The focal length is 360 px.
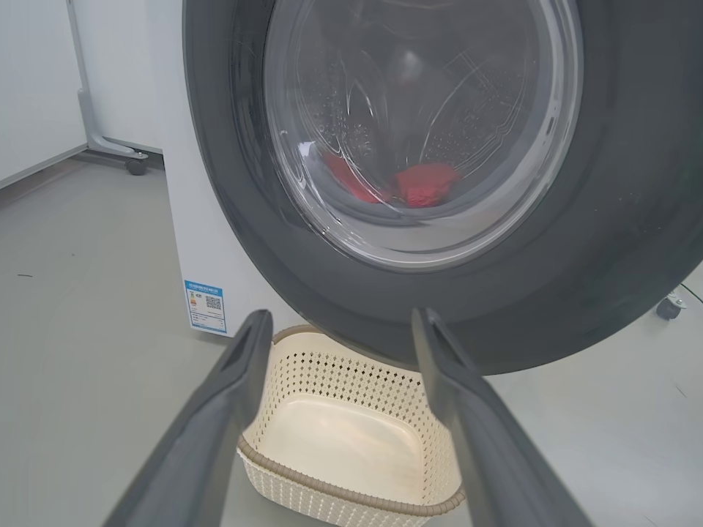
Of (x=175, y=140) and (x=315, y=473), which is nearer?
(x=175, y=140)

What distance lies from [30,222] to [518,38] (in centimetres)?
102.0

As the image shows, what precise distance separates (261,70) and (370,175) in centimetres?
15.7

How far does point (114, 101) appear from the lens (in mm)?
877

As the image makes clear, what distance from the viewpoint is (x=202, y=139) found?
34.8 centimetres

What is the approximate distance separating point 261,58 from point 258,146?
0.271ft

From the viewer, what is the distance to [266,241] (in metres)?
0.40

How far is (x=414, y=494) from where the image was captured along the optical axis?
1.456 feet

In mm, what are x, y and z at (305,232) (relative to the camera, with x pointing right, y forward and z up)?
(-50, 395, 34)

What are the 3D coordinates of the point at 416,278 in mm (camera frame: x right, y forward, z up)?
(69, 386, -16)

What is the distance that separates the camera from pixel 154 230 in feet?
2.65

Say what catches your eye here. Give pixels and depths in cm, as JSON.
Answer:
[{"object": "white washing machine", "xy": [196, 219], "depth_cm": 44.4}, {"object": "basket", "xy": [337, 498], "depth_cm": 35.2}, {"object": "wheeled stand leg", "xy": [116, 147], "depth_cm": 94.6}]

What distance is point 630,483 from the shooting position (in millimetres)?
490

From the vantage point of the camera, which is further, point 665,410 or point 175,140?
point 665,410

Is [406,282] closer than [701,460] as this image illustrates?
Yes

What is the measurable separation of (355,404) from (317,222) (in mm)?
275

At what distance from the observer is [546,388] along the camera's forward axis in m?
0.60

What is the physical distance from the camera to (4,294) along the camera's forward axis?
616mm
